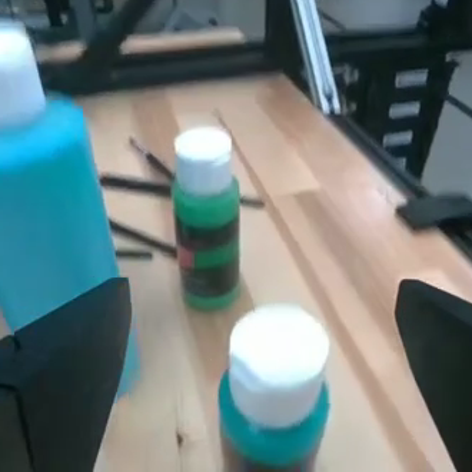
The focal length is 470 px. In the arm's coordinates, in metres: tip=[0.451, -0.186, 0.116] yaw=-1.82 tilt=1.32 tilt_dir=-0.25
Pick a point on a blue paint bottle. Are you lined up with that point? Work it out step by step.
Blue paint bottle: at (275, 398)
Spot straight below the gripper: (275, 360)
Offset right in the image ≈ 0.000 m
Offset up in the image ≈ -0.006 m
Image right, in the arm's axes = (cos(yaw), sin(yaw)) = (cos(-1.82), sin(-1.82)) = (-0.247, -0.969)
Image up, in the arm's axes = (-sin(yaw), cos(yaw)) = (0.969, -0.247)
Move = offset right · image right + offset up · image up = 0.000 · (-0.247, -0.969) + (-0.006) · (0.969, -0.247) = (-0.006, 0.001) m
Goal = tip + move = (0.451, -0.186) + (-0.006, 0.001) = (0.445, -0.185) m
Length of the move = √((-0.006)² + 0.001²) = 0.006 m
Lined up (within 0.02 m)? 0.006 < 0.02, so yes
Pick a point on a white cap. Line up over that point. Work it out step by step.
White cap: at (281, 342)
Spot straight below the gripper: (275, 360)
Offset right in the image ≈ 0.002 m
Offset up in the image ≈ 0.006 m
Image right, in the arm's axes = (cos(yaw), sin(yaw)) = (cos(-1.82), sin(-1.82)) = (-0.247, -0.969)
Image up, in the arm's axes = (-sin(yaw), cos(yaw)) = (0.969, -0.247)
Move = offset right · image right + offset up · image up = 0.002 · (-0.247, -0.969) + 0.006 · (0.969, -0.247) = (0.005, -0.003) m
Goal = tip + move = (0.451, -0.186) + (0.005, -0.003) = (0.456, -0.189) m
Length of the move = √(0.005² + (-0.003)²) = 0.006 m
Lined up before the move (within 0.02 m)? 0.006 < 0.02, so yes
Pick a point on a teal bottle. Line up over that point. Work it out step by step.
Teal bottle: at (7, 149)
Spot straight below the gripper: (275, 360)
Offset right in the image ≈ -0.076 m
Offset up in the image ≈ 0.044 m
Image right, in the arm's axes = (cos(yaw), sin(yaw)) = (cos(-1.82), sin(-1.82)) = (-0.247, -0.969)
Image up, in the arm's axes = (-sin(yaw), cos(yaw)) = (0.969, -0.247)
Move = offset right · image right + offset up · image up = -0.076 · (-0.247, -0.969) + 0.044 · (0.969, -0.247) = (0.061, 0.063) m
Goal = tip + move = (0.451, -0.186) + (0.061, 0.063) = (0.512, -0.123) m
Length of the move = √(0.061² + 0.063²) = 0.088 m
Lined up before the move (within 0.02 m)? 0.088 ≥ 0.02, so no
